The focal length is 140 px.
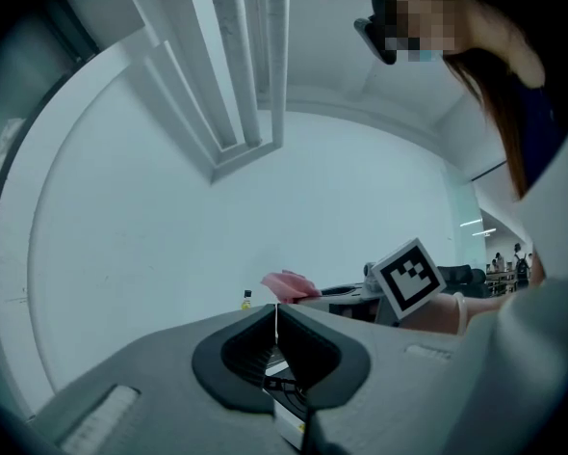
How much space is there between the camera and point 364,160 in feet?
3.794

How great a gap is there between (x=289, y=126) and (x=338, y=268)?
1304 mm

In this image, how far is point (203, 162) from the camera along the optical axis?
96.0 centimetres

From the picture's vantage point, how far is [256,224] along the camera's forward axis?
101.0 cm

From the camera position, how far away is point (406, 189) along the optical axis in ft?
3.618

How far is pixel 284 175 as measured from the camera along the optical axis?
43.37 inches

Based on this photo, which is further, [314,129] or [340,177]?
[314,129]

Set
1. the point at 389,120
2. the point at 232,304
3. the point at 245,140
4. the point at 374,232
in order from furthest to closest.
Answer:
the point at 389,120, the point at 245,140, the point at 374,232, the point at 232,304

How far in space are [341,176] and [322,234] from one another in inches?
19.98

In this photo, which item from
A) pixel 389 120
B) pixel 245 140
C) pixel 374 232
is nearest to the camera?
pixel 374 232

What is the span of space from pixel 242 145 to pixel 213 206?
615 mm

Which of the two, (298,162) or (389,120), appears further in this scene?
(389,120)

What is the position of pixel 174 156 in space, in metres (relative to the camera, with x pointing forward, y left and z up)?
(0.654, 0.606, 0.405)

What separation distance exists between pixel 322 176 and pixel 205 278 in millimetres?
1157

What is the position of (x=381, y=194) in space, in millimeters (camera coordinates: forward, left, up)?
(1084, -813, 281)

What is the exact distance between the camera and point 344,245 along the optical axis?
99.0 cm

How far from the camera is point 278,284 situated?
20.1cm

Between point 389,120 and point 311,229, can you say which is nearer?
point 311,229

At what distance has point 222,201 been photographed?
1.053 meters

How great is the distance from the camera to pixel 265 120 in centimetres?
124.7

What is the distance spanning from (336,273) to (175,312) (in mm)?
1080

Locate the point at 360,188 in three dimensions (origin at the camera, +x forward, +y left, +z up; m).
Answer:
(1.091, -0.616, 0.317)

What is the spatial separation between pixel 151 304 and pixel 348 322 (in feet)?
2.948
